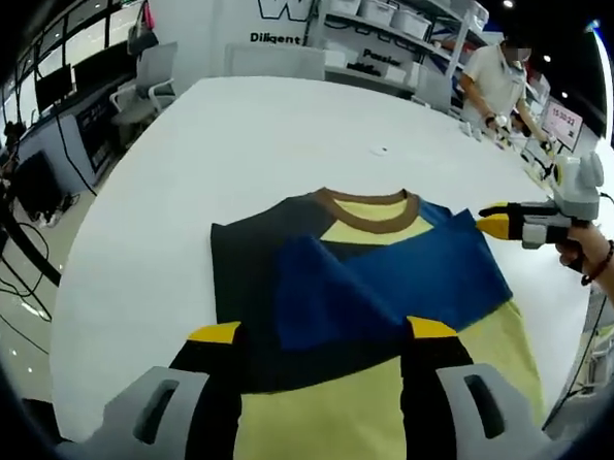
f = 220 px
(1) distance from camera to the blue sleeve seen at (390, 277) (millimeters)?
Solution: Somewhere near 193 mm.
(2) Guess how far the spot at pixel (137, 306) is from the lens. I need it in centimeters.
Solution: Depth: 13.8 cm.
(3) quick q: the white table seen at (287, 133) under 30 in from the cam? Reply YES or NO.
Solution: YES
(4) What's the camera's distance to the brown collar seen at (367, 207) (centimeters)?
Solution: The depth is 25.5 cm.
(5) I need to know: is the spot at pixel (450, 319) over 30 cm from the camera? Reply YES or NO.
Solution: NO
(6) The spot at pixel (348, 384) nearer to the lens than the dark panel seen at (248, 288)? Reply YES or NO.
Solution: YES
